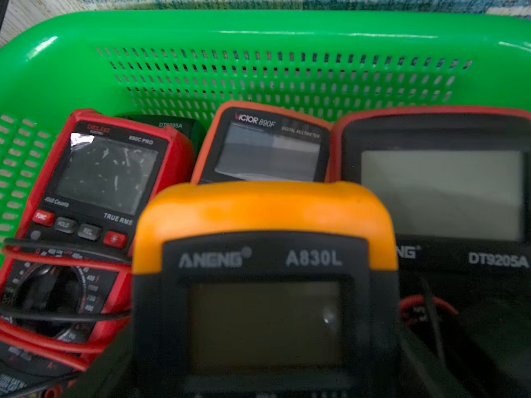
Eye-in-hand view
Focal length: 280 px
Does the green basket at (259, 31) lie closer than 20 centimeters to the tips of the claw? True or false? True
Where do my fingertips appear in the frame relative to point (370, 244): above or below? Below
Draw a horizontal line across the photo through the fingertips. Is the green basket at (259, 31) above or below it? Above
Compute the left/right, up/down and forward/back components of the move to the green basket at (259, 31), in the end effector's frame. 0.5 centimeters left, 7.8 centimeters up and 11.8 centimeters forward
